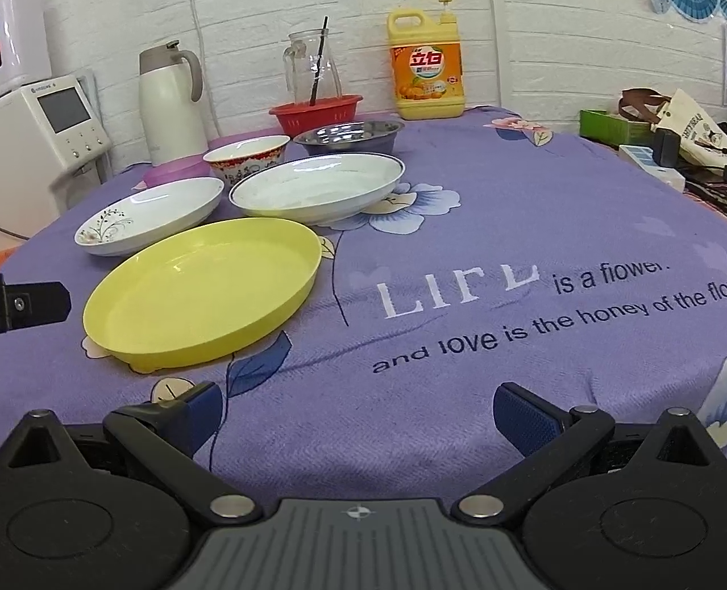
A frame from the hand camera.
Say the depth of point (29, 186).
A) 25.7 inches B) 14.0 inches C) 46.9 inches
A
Need depth of point (412, 417) from the camera.
A) 6.9 inches B) 26.9 inches C) 17.1 inches D) 10.9 inches
A
Depth estimate for point (244, 363), please.
A) 17.2 inches B) 8.6 inches C) 12.1 inches D) 6.0 inches
B
Check whether the distance from the camera to point (626, 356) exceeds 10 inches.
A) No B) Yes
A
which one closer to camera, point (524, 182) or point (639, 468)?
A) point (639, 468) B) point (524, 182)
A
the depth at point (665, 200)?
A) 8.7 inches B) 3.8 inches C) 13.1 inches D) 5.8 inches
C
